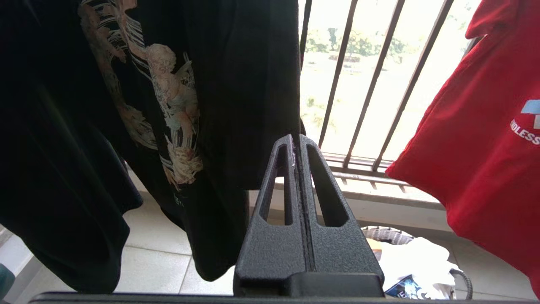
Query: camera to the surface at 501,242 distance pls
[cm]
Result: 49.4 cm
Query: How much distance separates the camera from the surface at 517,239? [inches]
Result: 18.7 in
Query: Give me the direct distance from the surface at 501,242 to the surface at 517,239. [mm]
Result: 24 mm
